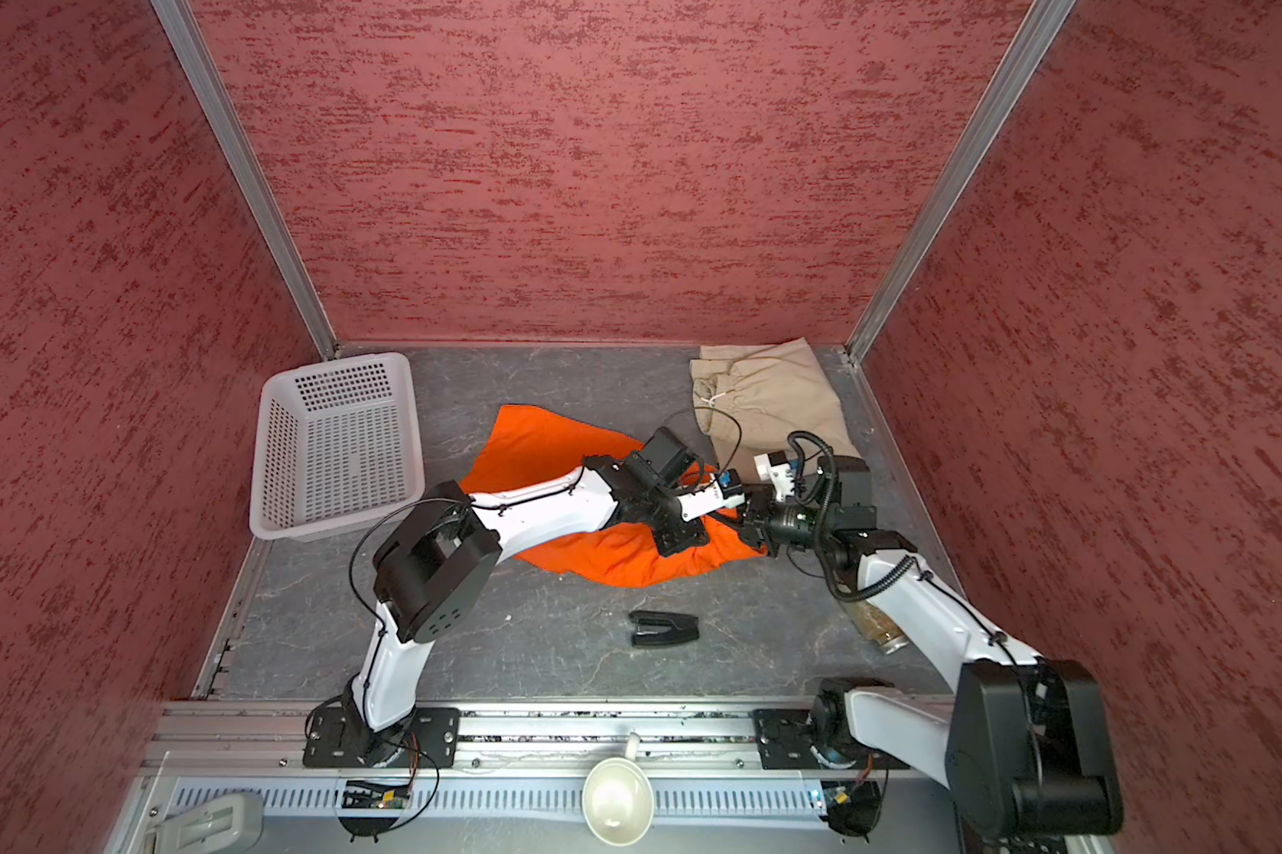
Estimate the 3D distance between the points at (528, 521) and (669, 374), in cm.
71.5
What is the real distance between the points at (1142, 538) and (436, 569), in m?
0.812
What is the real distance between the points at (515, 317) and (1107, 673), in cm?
108.4
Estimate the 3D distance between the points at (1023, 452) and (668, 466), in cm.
56.3
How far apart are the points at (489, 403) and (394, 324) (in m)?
0.302
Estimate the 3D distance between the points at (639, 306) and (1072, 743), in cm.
91.7
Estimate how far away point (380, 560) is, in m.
0.535
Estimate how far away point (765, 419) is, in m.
1.084
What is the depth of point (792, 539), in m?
0.739
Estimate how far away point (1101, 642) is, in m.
0.702
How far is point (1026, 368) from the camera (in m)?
0.823
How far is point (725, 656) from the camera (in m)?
0.830
